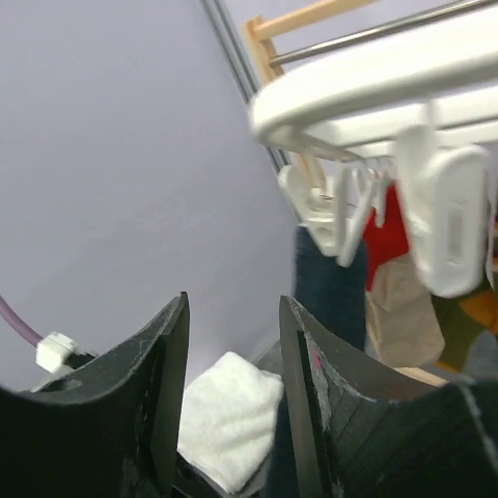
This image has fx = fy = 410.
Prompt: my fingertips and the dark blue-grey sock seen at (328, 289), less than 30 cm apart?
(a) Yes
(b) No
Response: a

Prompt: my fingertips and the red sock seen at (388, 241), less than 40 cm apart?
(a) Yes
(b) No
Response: a

